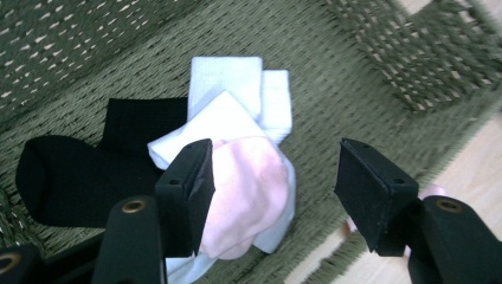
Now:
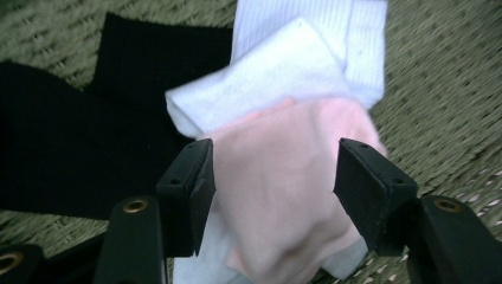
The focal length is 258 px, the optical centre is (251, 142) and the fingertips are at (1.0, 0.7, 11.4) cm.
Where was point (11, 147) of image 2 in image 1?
[52, 186]
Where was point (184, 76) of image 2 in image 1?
[159, 132]
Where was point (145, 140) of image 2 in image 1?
[136, 174]
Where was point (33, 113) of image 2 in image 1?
[66, 163]
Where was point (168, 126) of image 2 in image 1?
[151, 164]
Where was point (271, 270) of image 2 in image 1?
[215, 246]
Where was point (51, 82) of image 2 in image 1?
[75, 143]
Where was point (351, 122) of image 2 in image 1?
[262, 151]
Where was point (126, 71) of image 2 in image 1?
[122, 132]
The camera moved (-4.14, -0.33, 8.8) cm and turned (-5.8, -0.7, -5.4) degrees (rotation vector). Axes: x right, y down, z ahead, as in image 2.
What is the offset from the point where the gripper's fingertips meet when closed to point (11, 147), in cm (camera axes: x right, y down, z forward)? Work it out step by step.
Match in image 1: (52, 186)
Lens distortion: small
Without the rotation = (52, 186) rotated by (5.8, 0.7, 5.4) degrees = (57, 141)
Disparity in x = 57 - 11 = 46 px
Pixels from centre = 57 - 251 = -194 px
Depth = (focal length * move right - pixels from centre * move ahead) / disparity = (258 * (-4.14) - (-194) * 8.8) / 46 = (-1068.12 - (-1707.2)) / 46 = 639.08 / 46 = 13.9 cm
Right of the camera ~ -13.1 cm
Down from the camera ~ 0.3 cm
Offset = (right, down, depth) - fingertips = (-13.1, 0.3, 13.9) - (1.0, 0.7, 11.4) = (-14.1, -0.4, 2.5) cm
Between the fingers? no
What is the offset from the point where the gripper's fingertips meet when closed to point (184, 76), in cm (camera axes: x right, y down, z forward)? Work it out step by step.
Match in image 1: (159, 132)
Lens distortion: small
Without the rotation = (159, 132) rotated by (5.8, 0.7, 5.4) degrees = (164, 97)
Disparity in y = 97 - 76 = 21 px
Pixels from centre = 97 - 142 = -45 px
Depth = (focal length * move down - pixels from centre * move ahead) / disparity = (258 * (-0.33) - (-45) * 8.8) / 21 = (-85.14 - (-396)) / 21 = 310.86 / 21 = 14.8 cm
Right of the camera = (x - centre x) * depth / focal length = (184 - 251) * 14.8 / 258 = -3.8 cm
Down from the camera = (y - centre y) * depth / focal length = (76 - 142) * 14.8 / 258 = -3.8 cm
Offset = (right, down, depth) - fingertips = (-3.8, -3.8, 14.8) - (1.0, 0.7, 11.4) = (-4.8, -4.5, 3.4) cm
Between the fingers? no
